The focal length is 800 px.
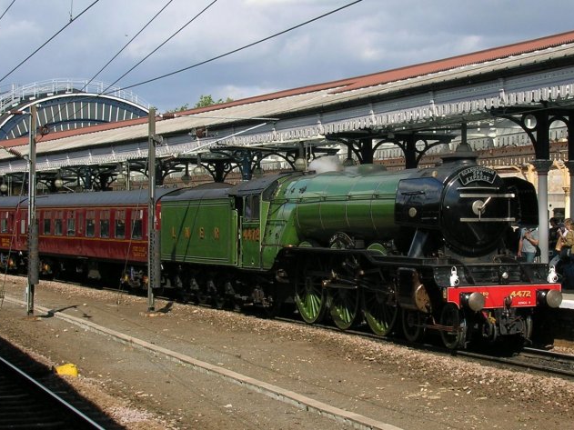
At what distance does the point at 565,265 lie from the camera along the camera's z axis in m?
16.4

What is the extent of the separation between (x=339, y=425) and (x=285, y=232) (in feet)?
29.1

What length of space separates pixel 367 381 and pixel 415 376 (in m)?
0.76

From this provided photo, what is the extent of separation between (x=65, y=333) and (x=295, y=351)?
5.34 metres

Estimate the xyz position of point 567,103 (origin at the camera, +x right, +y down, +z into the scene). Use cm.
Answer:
(550, -220, 1551)

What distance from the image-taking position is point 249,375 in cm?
1159

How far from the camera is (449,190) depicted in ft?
43.1

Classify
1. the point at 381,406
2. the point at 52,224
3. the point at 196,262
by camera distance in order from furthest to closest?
the point at 52,224
the point at 196,262
the point at 381,406

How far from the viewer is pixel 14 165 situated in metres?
45.1

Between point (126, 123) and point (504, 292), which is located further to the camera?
point (126, 123)

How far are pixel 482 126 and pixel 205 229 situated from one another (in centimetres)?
761

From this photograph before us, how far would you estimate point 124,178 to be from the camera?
43292 mm

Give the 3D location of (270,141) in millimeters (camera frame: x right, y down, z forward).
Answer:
(-502, -2267, 24535)

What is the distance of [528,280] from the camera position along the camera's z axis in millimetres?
13116

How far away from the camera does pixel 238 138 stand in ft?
86.9

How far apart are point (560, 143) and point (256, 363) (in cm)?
1762

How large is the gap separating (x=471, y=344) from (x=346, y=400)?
523 centimetres

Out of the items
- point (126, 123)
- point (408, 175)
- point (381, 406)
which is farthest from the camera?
point (126, 123)

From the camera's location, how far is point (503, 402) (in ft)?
32.1

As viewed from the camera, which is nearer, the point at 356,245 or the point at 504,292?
the point at 504,292

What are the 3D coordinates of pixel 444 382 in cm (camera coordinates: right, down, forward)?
(219, 233, 1104)

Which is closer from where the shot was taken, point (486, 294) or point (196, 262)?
point (486, 294)

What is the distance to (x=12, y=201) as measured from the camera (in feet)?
111
